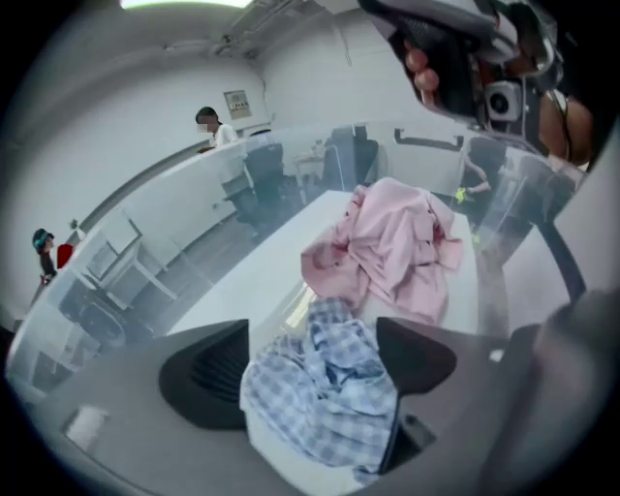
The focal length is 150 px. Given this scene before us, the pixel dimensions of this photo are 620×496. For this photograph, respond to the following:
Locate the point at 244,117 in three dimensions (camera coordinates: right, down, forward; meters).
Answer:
(-1.214, -2.291, 1.939)

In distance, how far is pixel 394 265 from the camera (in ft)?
0.851

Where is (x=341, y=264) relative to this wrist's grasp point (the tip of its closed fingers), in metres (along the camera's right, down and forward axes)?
(0.055, -0.013, 0.211)

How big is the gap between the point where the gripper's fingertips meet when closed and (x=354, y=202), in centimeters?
31.0

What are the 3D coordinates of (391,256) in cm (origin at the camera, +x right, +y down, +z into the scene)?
(15.6, 1.9, 26.9)

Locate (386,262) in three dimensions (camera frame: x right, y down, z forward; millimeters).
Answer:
(149, 31, 280)

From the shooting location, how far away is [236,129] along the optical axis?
194.6cm

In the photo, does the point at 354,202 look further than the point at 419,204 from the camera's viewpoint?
Yes

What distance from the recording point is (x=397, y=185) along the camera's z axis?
0.272 m

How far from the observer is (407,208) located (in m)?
0.264

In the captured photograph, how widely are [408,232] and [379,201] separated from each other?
0.286ft

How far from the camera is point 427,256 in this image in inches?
10.66

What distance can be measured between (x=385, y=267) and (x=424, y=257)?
98 mm

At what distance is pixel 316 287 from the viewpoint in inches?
11.66

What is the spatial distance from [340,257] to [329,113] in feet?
8.502

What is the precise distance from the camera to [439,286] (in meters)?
0.244

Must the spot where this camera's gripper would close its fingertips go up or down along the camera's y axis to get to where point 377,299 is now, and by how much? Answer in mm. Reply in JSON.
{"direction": "down", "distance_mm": 57}

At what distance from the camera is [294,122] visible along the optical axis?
85.28 inches

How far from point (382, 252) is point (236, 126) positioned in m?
3.033

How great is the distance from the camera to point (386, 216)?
10.58 inches

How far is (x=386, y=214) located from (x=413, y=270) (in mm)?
134

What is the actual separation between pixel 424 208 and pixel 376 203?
0.114 m
